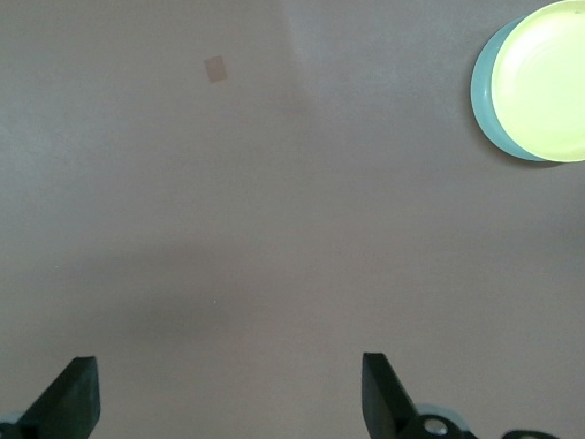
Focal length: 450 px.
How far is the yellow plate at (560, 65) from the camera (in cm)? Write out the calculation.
Actual span ≈ 18.0 cm
Opposite edges: (558, 2), (558, 160)
Span in the image = 160 − 2 = 158 px
Distance = focal length × actual span ÷ span in the image = 450 × 18.0 ÷ 158 = 51.3 cm
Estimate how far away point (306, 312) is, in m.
0.592
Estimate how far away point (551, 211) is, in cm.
56.1
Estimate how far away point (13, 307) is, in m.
0.616
